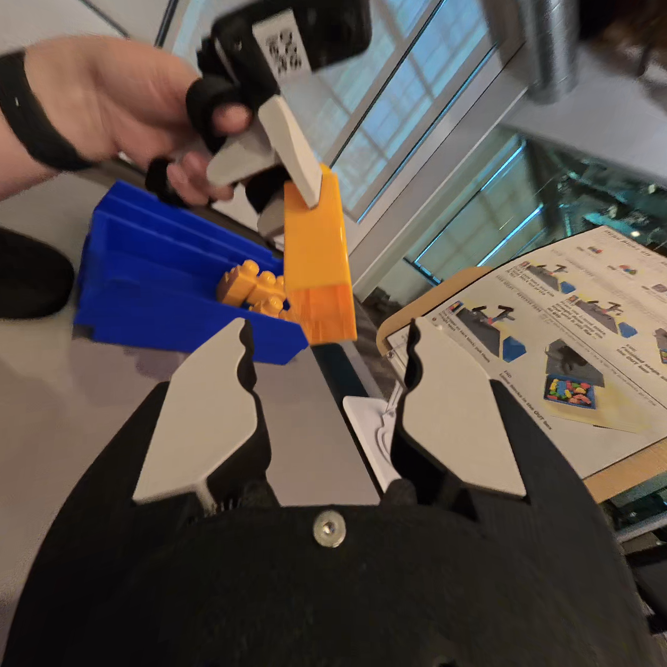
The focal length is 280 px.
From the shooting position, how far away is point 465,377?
0.296ft

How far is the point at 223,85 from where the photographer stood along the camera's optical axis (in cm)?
14.8

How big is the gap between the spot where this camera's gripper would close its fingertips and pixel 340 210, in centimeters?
5.8

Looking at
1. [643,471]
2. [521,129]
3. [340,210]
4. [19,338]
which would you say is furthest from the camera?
[521,129]

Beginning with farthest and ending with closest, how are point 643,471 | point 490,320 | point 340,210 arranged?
point 490,320
point 643,471
point 340,210

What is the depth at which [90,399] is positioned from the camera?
0.866ft

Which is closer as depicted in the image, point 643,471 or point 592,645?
point 592,645

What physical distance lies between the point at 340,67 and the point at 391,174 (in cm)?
115.3

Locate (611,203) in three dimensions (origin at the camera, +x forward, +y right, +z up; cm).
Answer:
(322.0, 320.0, 149.3)

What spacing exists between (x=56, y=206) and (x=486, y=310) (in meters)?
0.659

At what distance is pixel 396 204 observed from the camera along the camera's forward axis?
11.189 feet

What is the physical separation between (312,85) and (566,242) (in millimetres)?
2815

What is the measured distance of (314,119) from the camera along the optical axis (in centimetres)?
258.0

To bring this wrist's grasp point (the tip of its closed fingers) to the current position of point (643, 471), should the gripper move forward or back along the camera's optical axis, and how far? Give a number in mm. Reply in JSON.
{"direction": "forward", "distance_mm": 146}

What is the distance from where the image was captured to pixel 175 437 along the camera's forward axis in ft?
0.232

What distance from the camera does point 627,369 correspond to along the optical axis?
0.335 meters

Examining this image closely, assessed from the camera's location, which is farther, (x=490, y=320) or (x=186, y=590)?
(x=490, y=320)

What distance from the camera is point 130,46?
0.525ft

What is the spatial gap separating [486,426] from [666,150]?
331.4 centimetres

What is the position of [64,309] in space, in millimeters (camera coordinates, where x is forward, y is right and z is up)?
(307, -296, 26)

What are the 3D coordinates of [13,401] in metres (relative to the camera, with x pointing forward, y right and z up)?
(0.227, -0.260, -0.055)

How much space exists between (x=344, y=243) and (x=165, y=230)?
1.359ft

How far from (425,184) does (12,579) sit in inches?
147.74

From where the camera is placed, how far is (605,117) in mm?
2275

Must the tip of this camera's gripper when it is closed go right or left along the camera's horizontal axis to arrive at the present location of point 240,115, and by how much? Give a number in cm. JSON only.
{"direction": "left", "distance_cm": 4.9}

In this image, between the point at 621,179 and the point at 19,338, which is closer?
the point at 19,338

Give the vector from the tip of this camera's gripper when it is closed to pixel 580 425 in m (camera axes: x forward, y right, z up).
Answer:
(0.184, 0.292, -0.114)
